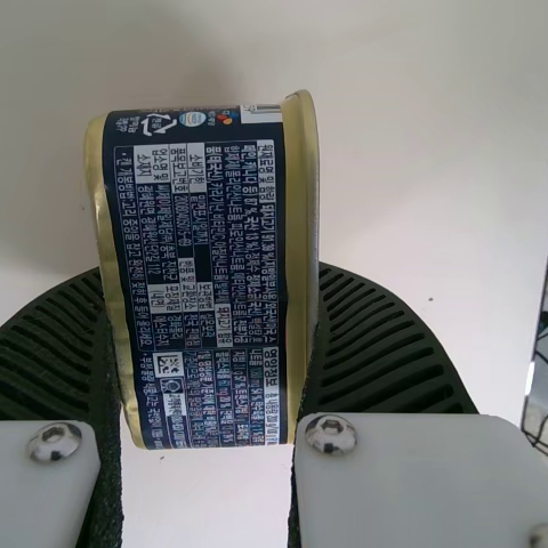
Edge to edge, the can at column 196, row 355 spans 4.6 cm.
The longest measurement of the can at column 196, row 355 is around 7.9 cm.
Along the camera's viewing axis, the can at column 196, row 355 is 10.1 cm out.
